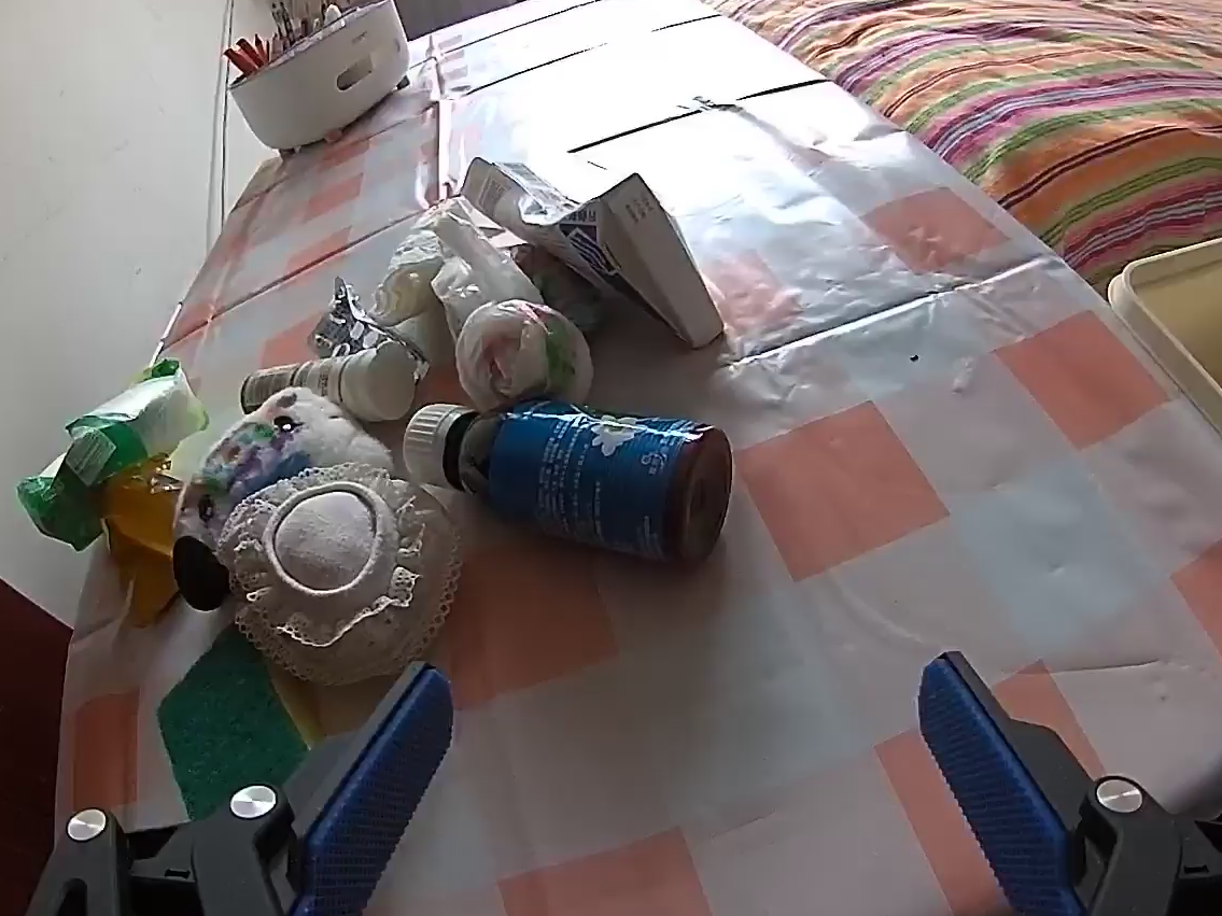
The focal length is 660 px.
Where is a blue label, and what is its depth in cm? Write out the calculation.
Location: (595, 480)
Edges: (573, 539), (602, 413)
Apparent span = √((602 − 573)² + (539 − 413)²) = 129 px
Actual span ≈ 3.9 cm
Depth = focal length × actual span ÷ apparent span = 660 × 3.9 ÷ 129 = 20.0 cm
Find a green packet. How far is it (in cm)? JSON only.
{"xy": [116, 453], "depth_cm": 21.0}
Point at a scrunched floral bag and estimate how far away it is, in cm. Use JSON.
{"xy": [525, 356], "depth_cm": 21.0}
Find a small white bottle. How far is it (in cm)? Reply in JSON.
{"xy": [342, 383], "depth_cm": 25.5}
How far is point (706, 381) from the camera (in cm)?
25.7
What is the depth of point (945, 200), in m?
0.301
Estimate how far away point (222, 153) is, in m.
0.836
